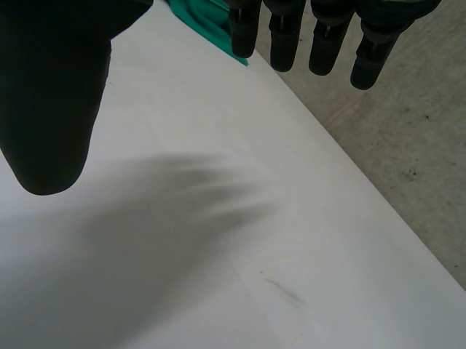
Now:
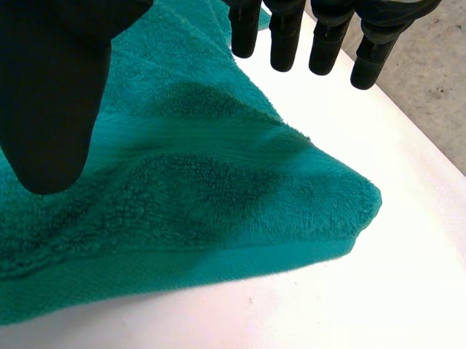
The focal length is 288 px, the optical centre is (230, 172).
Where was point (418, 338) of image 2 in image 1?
out of view
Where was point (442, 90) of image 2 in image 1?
[414, 173]
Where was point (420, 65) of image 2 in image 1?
[393, 147]
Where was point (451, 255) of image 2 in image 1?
out of view
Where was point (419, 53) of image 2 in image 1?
[392, 136]
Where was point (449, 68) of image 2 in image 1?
[420, 153]
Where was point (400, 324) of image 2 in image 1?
out of view
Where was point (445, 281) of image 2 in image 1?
out of view
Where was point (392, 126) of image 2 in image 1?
[365, 205]
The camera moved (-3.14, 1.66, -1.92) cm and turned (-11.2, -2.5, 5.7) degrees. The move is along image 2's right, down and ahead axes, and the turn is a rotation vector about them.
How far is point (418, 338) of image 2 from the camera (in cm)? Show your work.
Match in image 1: out of view, so can't triangulate
Estimated depth ≈ 20.1 cm
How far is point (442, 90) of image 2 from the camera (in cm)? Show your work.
Match in image 1: (414, 173)
Lens distortion: small
Without the rotation = (414, 173) rotated by (11.2, 2.5, -5.7) degrees = (434, 95)
Parallax in x = 434 - 442 = -8 px, too small to triangulate
Estimated depth ≈ 58.1 cm
